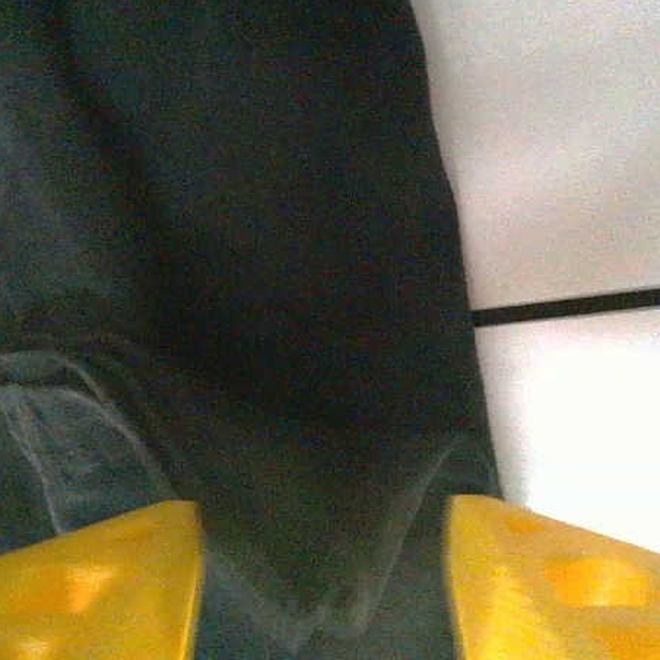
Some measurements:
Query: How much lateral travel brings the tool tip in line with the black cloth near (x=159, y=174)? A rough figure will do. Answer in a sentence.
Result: Centering the tool tip on the black cloth calls for a sideways translation of 36 millimetres left.
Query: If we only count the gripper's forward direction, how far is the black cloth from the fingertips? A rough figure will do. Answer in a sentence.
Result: To be level with the black cloth, the gripper must still advance 61 millimetres.
